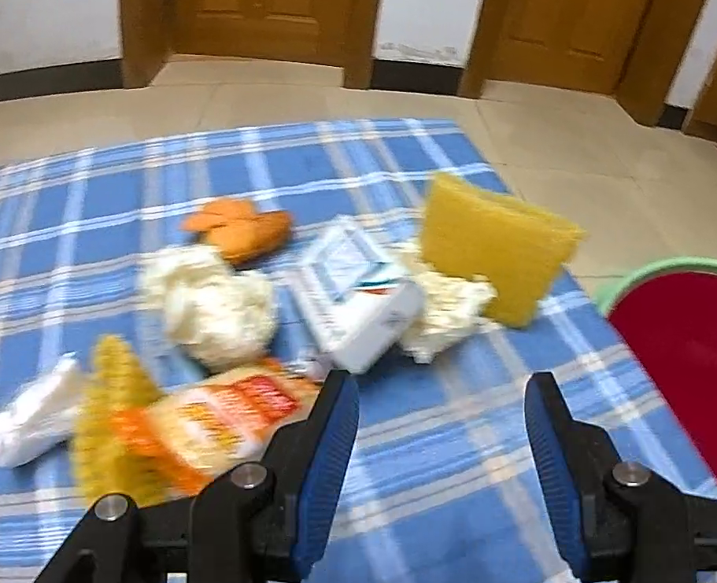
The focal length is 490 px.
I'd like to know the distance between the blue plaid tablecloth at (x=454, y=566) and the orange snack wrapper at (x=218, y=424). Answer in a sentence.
The direct distance between the blue plaid tablecloth at (x=454, y=566) and the orange snack wrapper at (x=218, y=424) works out to 114 mm.
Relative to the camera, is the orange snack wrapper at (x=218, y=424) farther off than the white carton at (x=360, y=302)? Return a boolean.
False
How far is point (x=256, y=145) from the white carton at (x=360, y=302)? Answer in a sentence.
Measured point to point, point (x=256, y=145) and the white carton at (x=360, y=302) are 234 mm apart.
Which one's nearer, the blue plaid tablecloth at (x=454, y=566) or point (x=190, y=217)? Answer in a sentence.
Of the blue plaid tablecloth at (x=454, y=566) and point (x=190, y=217), the camera is closer to the blue plaid tablecloth at (x=454, y=566).
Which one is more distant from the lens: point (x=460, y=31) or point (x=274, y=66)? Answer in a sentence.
Out of point (x=460, y=31) and point (x=274, y=66), the one further from the camera is point (x=274, y=66).
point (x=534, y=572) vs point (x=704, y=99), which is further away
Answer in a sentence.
Of point (x=534, y=572) and point (x=704, y=99), the camera is farther from point (x=704, y=99).
